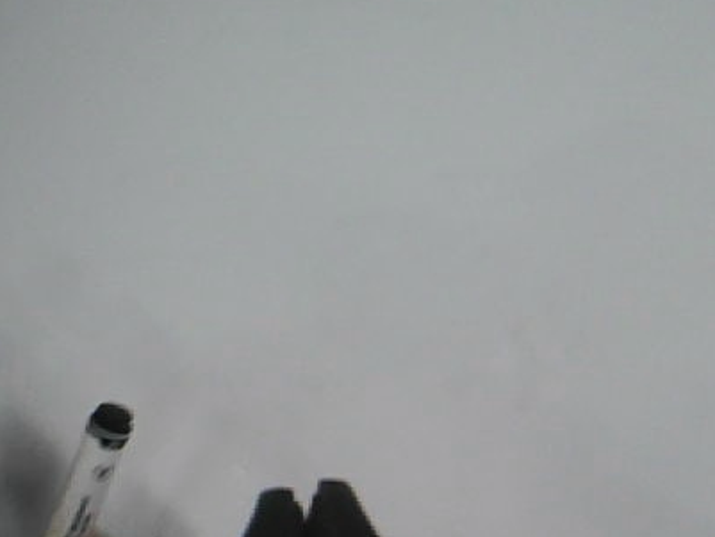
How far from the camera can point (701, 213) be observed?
0.970 feet

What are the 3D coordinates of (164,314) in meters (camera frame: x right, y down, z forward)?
(-0.093, 0.022, 0.416)

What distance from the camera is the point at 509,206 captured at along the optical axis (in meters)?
0.34

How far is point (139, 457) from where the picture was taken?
386 mm

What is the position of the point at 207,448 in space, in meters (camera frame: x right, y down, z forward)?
(-0.064, 0.077, 0.367)

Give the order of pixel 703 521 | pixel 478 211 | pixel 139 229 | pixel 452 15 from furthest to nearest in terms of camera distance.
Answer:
1. pixel 139 229
2. pixel 452 15
3. pixel 478 211
4. pixel 703 521

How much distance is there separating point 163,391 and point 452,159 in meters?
0.17

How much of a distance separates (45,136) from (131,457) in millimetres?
235

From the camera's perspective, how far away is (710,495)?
0.26 m

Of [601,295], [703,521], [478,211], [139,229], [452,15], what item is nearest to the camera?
[703,521]

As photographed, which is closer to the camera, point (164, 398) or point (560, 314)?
point (560, 314)

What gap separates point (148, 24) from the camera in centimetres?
51.3

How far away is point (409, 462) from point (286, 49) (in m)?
0.23

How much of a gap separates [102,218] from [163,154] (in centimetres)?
4.9

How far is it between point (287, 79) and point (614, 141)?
0.574ft

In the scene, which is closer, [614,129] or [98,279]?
[614,129]

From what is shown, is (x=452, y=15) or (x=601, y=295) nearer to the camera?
(x=601, y=295)

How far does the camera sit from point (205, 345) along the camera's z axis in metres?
0.39

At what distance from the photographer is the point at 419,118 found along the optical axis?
0.38m

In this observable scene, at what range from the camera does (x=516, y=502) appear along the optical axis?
28.9 centimetres

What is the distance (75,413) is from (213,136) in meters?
0.15

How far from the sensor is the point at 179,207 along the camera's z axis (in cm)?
44.1

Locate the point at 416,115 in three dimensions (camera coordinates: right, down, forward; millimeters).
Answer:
(25, -65, 379)
